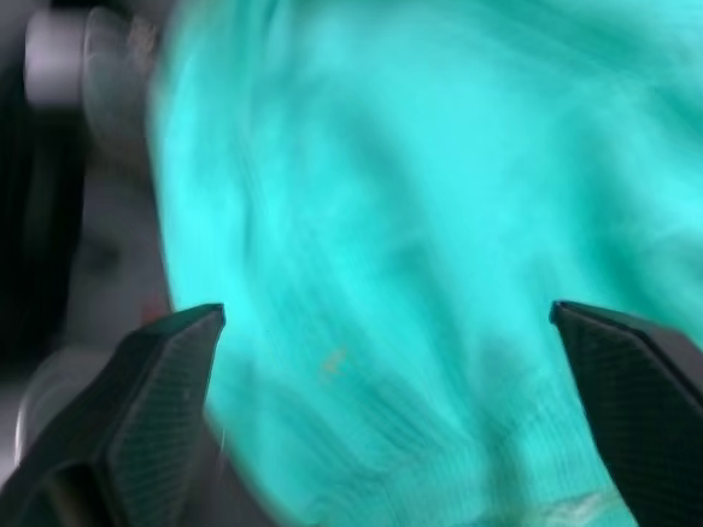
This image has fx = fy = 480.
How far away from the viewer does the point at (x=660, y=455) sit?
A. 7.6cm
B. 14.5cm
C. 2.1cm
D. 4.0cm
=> A
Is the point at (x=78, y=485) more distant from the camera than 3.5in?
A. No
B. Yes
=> A
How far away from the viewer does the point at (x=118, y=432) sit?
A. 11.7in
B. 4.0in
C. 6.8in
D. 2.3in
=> D
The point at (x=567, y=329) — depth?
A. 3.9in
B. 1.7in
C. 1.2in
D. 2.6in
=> A
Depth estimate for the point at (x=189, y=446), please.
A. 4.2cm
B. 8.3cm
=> B
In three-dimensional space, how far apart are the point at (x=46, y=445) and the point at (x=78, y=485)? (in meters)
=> 0.008m
